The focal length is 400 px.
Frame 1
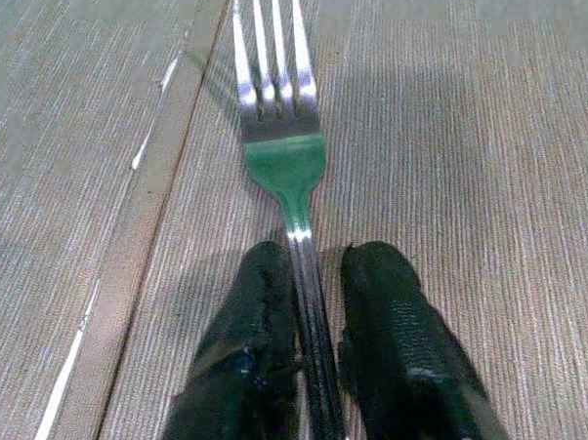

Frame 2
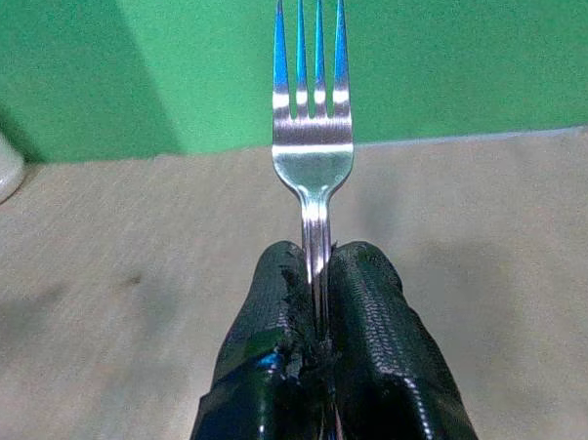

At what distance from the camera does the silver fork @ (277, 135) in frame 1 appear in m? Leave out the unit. 0.119
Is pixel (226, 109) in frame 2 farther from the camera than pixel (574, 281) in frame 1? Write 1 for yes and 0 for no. 1
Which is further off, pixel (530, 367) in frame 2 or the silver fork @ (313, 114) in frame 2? pixel (530, 367) in frame 2
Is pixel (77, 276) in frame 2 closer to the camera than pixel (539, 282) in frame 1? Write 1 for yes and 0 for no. 0
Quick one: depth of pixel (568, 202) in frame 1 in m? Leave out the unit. 0.110
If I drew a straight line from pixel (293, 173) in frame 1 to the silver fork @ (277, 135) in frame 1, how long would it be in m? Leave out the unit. 0.014
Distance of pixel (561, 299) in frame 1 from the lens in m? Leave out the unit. 0.100
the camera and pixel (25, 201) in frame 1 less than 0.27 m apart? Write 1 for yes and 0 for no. 1
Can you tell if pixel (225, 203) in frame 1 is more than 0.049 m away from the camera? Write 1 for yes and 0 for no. 1
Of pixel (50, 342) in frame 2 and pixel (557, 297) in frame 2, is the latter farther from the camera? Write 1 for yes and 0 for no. 0
